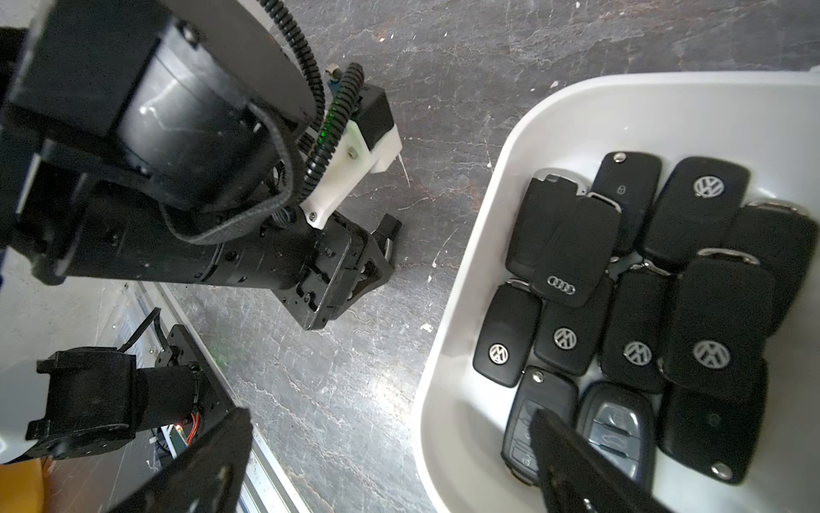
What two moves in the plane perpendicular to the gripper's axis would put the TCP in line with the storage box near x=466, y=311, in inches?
Right by 1.8 in and down by 1.1 in
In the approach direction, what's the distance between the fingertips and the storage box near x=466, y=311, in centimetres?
About 9.4 cm
